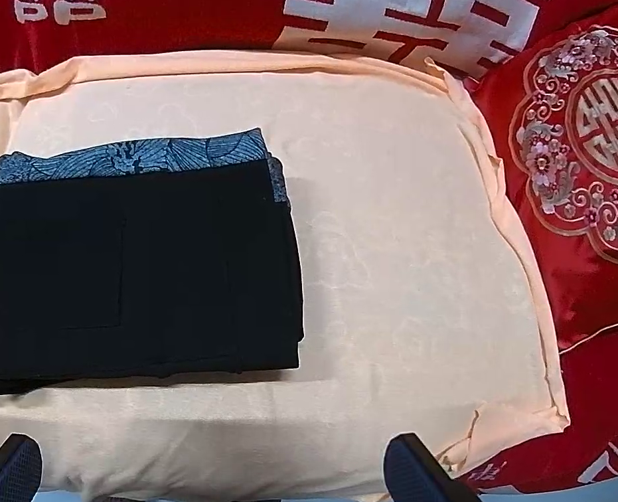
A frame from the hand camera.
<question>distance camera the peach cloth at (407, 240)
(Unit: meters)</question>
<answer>0.425 m.</answer>
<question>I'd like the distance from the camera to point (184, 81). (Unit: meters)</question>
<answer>0.458 m.</answer>
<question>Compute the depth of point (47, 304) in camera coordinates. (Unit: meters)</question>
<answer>0.254 m.</answer>
